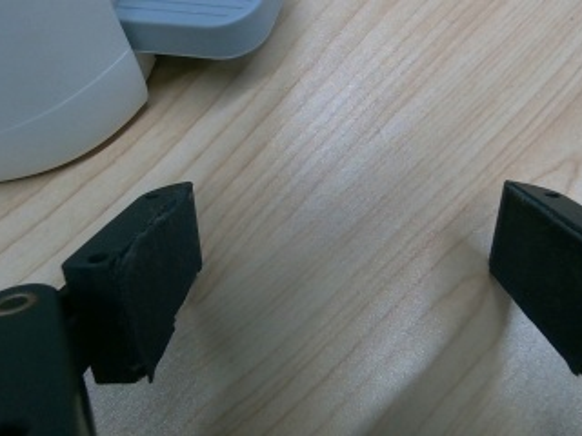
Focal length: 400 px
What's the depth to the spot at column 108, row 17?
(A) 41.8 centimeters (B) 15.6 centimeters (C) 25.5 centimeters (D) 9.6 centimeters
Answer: (D) 9.6 centimeters
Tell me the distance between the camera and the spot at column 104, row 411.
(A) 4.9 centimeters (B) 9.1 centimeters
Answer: (B) 9.1 centimeters
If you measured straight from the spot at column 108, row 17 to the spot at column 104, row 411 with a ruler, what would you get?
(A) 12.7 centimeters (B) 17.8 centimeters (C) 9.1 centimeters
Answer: (C) 9.1 centimeters
